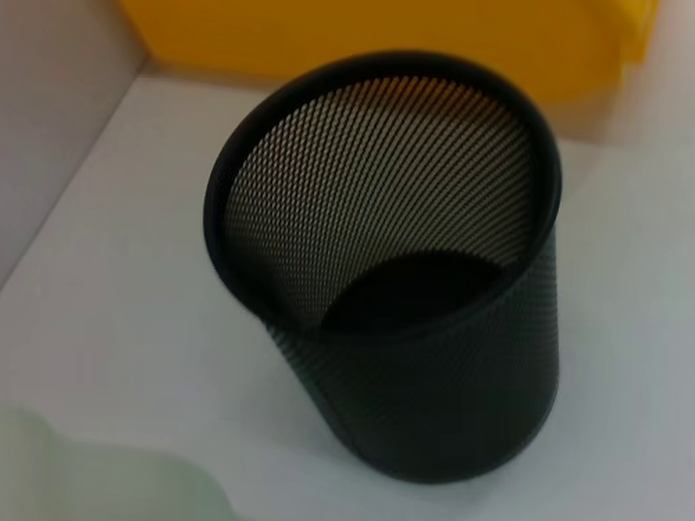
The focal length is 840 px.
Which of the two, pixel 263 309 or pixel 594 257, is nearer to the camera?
pixel 263 309

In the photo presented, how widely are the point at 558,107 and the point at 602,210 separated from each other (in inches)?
1.99

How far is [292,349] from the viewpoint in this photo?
0.20 m

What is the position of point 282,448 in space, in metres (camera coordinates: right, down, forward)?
(-0.021, 0.061, 0.277)

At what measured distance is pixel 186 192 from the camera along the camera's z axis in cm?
34.3

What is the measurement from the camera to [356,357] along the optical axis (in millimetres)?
182

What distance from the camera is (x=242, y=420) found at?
28.5 centimetres

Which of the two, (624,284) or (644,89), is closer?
(624,284)

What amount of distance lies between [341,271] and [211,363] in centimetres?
5.8

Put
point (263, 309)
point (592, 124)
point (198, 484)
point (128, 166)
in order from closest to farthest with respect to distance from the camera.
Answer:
1. point (263, 309)
2. point (198, 484)
3. point (592, 124)
4. point (128, 166)

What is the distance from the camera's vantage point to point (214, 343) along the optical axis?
30.3 centimetres

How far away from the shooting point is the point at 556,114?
32.4cm

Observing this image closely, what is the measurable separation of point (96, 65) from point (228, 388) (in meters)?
0.16

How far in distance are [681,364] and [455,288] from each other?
0.241ft

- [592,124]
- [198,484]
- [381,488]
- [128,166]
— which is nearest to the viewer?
[198,484]

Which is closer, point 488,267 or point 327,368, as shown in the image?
point 327,368

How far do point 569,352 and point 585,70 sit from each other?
0.313 ft

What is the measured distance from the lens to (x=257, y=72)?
362mm

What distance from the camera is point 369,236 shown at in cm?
27.8

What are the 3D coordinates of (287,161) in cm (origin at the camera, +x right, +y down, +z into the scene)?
(-1.6, -2.7, 22.8)

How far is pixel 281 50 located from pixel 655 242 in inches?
6.30

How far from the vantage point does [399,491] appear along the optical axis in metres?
0.26

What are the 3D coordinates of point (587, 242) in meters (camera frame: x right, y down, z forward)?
(0.082, -0.006, 0.293)
